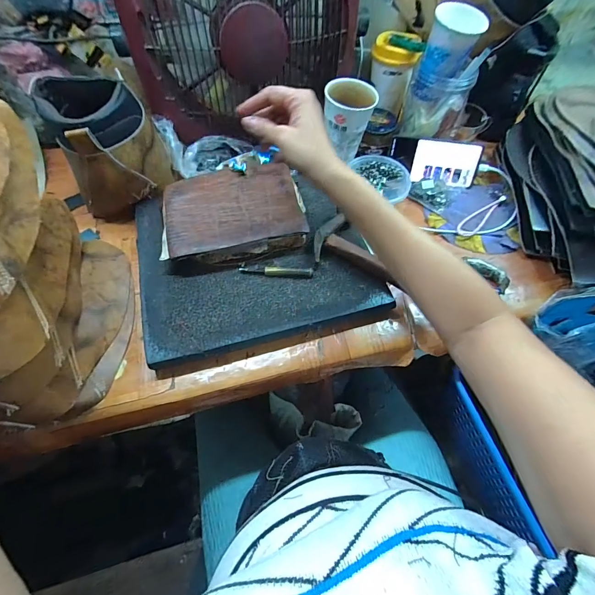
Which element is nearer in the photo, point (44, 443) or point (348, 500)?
point (348, 500)

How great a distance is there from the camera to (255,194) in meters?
0.512

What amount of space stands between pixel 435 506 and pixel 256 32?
594mm

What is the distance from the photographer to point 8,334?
27.6cm

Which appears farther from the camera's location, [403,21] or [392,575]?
[403,21]

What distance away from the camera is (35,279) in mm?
353

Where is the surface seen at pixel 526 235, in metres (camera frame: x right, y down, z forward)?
(0.379, -0.102, 0.551)

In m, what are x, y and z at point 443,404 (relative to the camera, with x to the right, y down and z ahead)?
(0.295, 0.216, 0.676)

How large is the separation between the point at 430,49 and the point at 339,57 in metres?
0.145

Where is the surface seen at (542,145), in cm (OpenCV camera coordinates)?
(41.3, -25.5, 56.0)

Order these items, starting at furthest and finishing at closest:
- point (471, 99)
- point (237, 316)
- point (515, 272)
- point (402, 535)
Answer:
point (471, 99)
point (515, 272)
point (237, 316)
point (402, 535)

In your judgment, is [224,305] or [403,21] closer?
[224,305]

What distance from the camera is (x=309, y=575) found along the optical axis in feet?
0.810

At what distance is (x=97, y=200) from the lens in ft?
1.708

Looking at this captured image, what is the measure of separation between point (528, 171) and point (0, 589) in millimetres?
823

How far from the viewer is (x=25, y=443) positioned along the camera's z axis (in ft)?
1.332

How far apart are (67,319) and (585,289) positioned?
0.701 meters

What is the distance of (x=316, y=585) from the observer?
0.237 meters

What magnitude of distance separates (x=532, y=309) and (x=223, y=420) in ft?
1.974

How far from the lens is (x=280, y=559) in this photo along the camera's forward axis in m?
0.278

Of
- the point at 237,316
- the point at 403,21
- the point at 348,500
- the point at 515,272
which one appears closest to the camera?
the point at 348,500

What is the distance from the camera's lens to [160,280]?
1.555 feet

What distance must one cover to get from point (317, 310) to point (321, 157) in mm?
197
